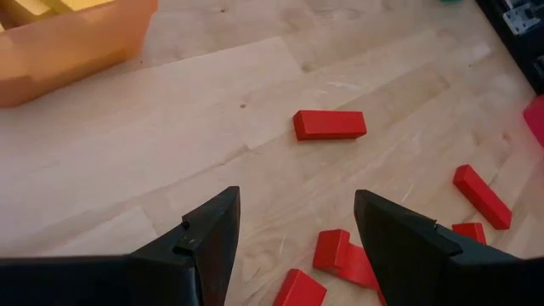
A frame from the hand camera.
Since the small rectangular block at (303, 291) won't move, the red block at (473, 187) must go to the left in the image to meet it.
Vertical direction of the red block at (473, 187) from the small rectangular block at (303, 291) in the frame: up
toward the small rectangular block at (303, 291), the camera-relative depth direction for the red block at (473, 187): closer
